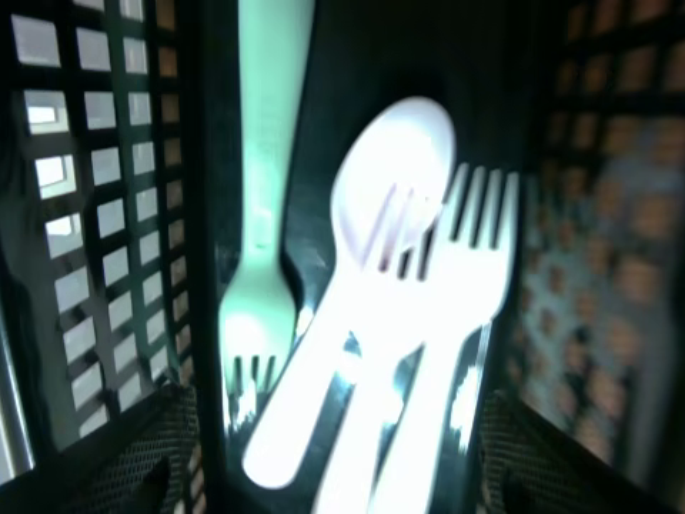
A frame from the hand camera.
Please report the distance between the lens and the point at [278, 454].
Approximately 17.9 centimeters.
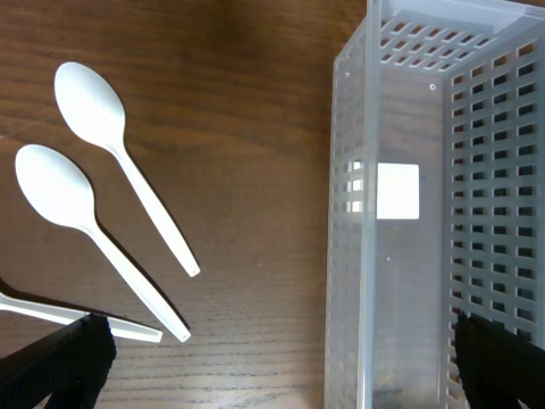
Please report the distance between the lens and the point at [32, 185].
Approximately 24.3 centimeters.
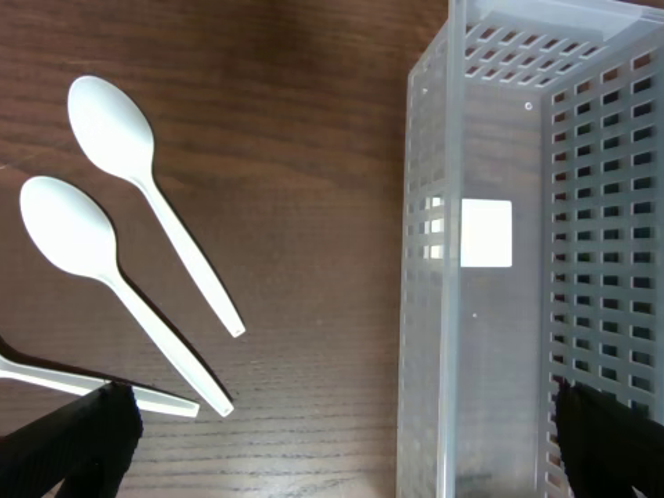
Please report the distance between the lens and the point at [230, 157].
Approximately 26.8 centimeters.
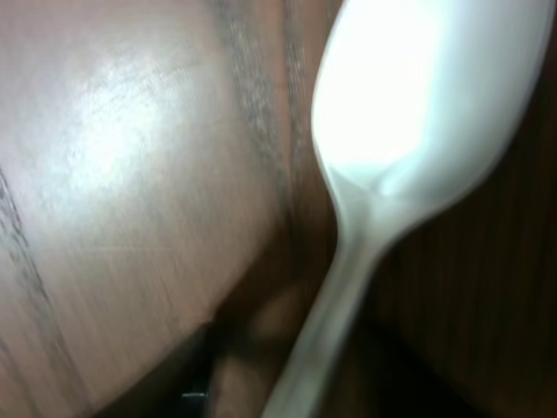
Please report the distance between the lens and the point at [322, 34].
Approximately 6.7 centimeters.
